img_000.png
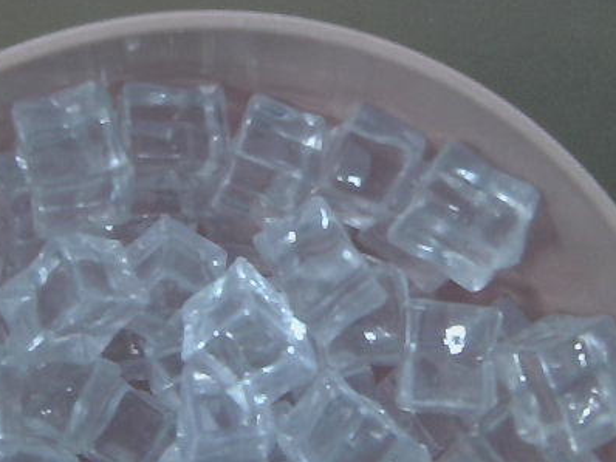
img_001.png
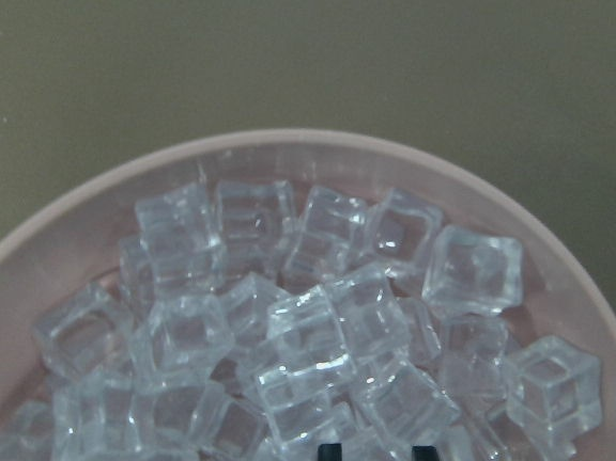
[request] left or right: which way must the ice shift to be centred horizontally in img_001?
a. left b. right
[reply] b
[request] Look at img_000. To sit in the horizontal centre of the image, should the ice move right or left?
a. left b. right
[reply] a
